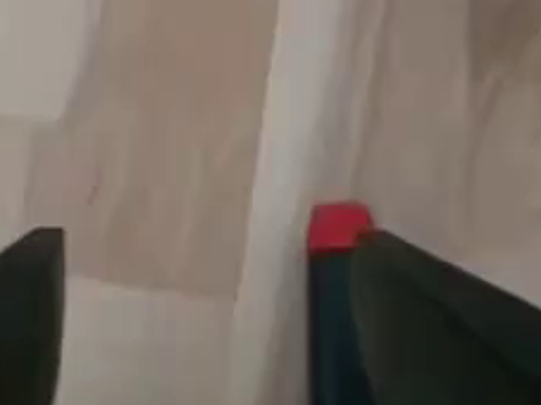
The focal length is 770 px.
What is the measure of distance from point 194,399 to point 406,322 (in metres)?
0.082

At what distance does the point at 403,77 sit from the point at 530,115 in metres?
0.028

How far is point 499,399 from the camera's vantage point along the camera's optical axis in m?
0.078

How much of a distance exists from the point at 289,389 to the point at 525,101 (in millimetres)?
82

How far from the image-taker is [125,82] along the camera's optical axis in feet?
0.605

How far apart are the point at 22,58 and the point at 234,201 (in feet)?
0.218

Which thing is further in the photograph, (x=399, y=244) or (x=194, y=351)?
(x=194, y=351)

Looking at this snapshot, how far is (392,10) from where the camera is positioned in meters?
0.188

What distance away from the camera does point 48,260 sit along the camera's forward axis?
9.0 cm

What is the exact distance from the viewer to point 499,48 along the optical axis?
0.185 meters

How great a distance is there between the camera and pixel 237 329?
168 mm

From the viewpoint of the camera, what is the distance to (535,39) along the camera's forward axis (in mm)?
185

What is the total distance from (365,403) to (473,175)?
0.178 ft

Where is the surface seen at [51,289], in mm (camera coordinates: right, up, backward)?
(-26, -10, -89)

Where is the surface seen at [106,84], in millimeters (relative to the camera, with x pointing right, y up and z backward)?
(-41, 29, -184)

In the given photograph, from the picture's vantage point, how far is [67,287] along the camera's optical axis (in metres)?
0.171

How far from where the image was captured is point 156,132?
7.12 inches

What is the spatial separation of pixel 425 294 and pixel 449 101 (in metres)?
0.100

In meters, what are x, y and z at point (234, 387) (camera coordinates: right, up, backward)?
(-0.008, -0.038, -0.165)
